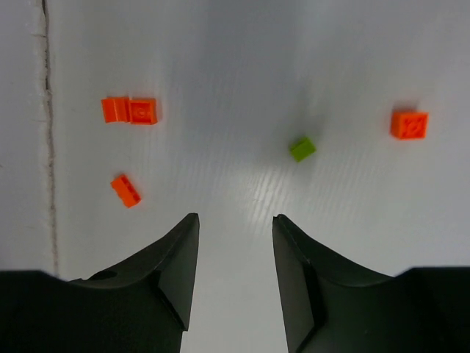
Want the orange lego at [125, 189] closer to the image centre? Push it from which side, right or left? -> left
Suppose a gust pushed the green lego at [301, 150] leftward in the camera's view. Would that bring it nearer to the orange lego at [125, 189] side to side? -> yes
